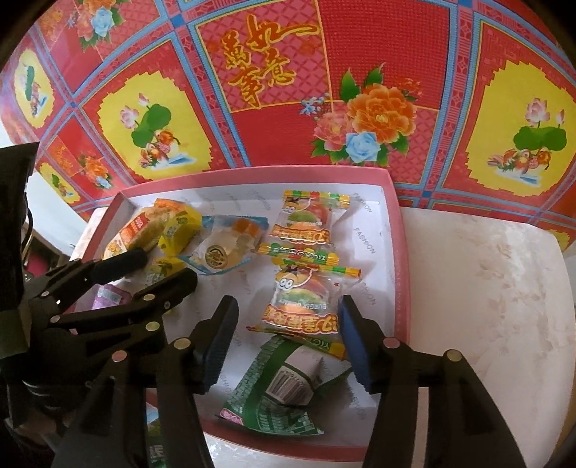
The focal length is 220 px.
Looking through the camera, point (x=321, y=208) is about 145 millimetres away.
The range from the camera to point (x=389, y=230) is 133 millimetres.
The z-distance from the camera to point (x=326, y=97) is 108 millimetres.
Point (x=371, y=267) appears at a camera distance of 135 millimetres.
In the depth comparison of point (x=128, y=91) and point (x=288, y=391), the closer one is point (x=288, y=391).
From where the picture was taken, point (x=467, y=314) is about 103 millimetres away.
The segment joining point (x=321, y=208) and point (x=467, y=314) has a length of 124 millimetres.
